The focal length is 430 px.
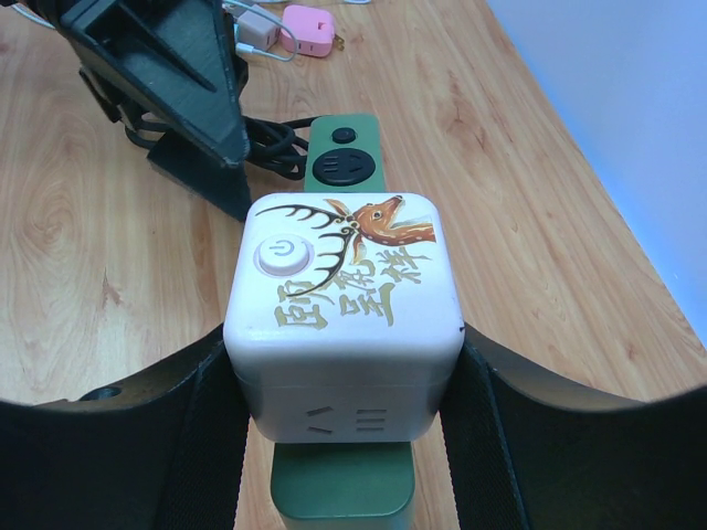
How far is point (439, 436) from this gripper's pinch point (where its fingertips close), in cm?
18.7

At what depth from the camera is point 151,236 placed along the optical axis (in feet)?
1.033

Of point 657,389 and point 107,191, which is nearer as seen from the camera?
point 107,191

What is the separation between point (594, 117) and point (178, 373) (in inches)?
21.84

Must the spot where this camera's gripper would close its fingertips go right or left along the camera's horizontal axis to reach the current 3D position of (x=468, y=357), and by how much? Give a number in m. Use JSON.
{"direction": "right", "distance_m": 0.030}

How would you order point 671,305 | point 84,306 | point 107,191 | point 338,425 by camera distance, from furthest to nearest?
point 671,305, point 107,191, point 84,306, point 338,425

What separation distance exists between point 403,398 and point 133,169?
0.318 meters

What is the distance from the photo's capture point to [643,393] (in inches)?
13.96

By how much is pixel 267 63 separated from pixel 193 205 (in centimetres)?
20.0

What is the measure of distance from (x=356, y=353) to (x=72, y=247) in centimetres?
28.3

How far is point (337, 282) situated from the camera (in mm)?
100

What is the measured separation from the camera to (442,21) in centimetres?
57.9

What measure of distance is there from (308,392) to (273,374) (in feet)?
0.037

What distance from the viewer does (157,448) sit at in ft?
0.226

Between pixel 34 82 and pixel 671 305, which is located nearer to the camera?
pixel 34 82

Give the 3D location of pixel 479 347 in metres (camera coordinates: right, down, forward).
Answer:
(0.032, 0.021, 0.104)

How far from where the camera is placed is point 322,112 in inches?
16.82

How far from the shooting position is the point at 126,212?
32.0 cm

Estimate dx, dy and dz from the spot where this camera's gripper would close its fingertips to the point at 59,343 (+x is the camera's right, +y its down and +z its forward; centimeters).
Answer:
(-17.9, 3.0, 11.4)

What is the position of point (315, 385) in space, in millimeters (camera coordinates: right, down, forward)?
(-8, 29, 100)

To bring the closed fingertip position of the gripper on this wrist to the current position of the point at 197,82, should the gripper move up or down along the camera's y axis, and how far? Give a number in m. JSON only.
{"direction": "up", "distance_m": 0.101}

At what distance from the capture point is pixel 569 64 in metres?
0.520

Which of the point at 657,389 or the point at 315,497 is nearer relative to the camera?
the point at 315,497

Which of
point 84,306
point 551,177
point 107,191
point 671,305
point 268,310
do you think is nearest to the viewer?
point 268,310

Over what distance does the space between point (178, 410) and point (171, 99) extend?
15.3 centimetres

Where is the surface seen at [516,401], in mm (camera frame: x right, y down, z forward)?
(30, 24, 75)

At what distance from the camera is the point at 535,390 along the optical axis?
0.258 ft
